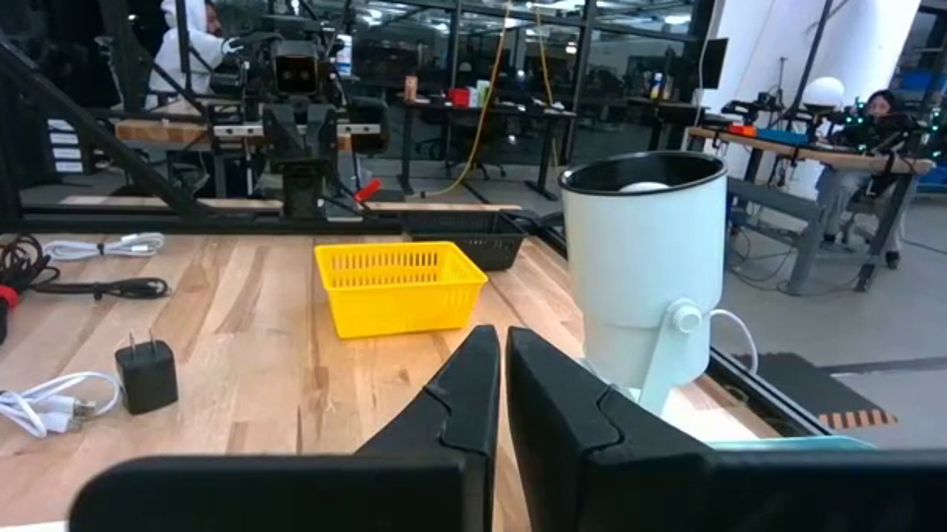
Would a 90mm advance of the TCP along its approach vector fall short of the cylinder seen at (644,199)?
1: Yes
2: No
1: Yes
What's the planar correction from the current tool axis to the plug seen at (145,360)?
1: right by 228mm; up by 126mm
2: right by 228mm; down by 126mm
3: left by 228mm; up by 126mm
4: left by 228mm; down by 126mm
4: left by 228mm; down by 126mm
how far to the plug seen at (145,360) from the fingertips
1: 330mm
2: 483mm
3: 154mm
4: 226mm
1: 330mm
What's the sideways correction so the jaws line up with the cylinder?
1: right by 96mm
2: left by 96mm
1: right by 96mm
